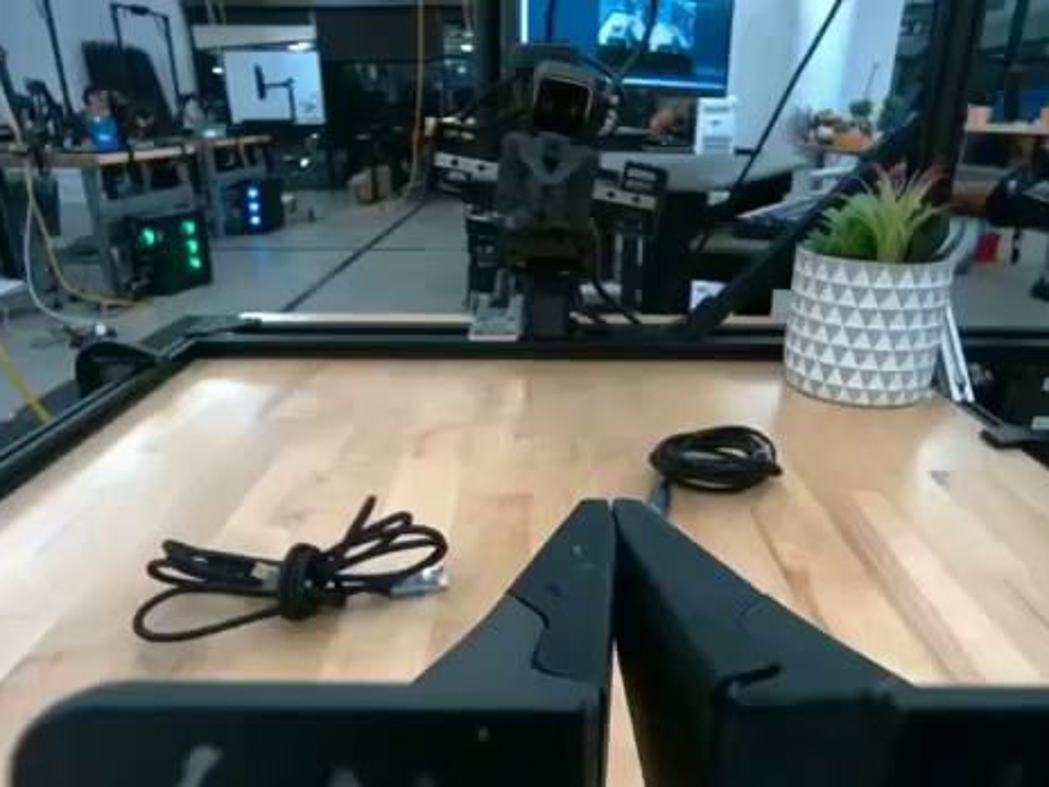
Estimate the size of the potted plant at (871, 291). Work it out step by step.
Real size ≈ 20.3 cm
Edge pixels: (858, 402), (887, 173)
Size in the image = sqrt((887 - 858)^2 + (402 - 173)^2) = 231 px
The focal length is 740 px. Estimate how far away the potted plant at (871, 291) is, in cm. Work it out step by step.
Depth = focal length * real size / size in the image = 740 * 20.3 / 231 = 65.0 cm
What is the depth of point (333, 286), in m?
4.58
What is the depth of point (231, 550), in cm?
43.6
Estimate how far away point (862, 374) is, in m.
0.64
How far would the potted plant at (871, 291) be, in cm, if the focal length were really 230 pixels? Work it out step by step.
Depth = focal length * real size / size in the image = 230 * 20.3 / 231 = 20.2 cm
